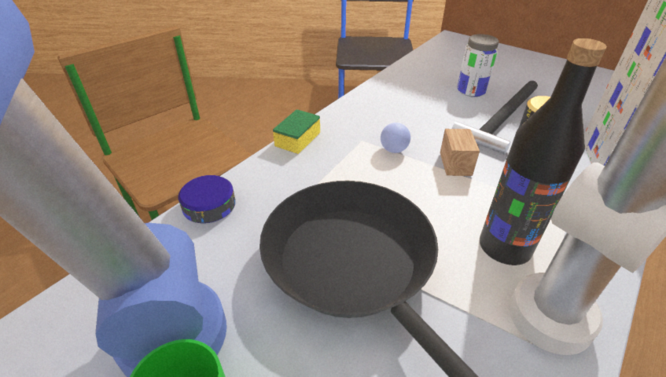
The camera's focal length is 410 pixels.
[INFO] more distant of the can at pixel (207, 199) / the ball at pixel (395, 137): ball
[INFO] more distant of the sponge at pixel (296, 131) / the point at (654, 364): point at (654, 364)
[INFO] more distant of the point at (581, 225) / the block at pixel (459, 152): block at pixel (459, 152)
[INFO] more distant of the point at (172, 71) / the point at (494, 31): point at (172, 71)
[INFO] more distant of the point at (324, 314) / the point at (43, 177): point at (324, 314)
[INFO] sensor-to-point at (149, 316) distance (centimeters): 38.1
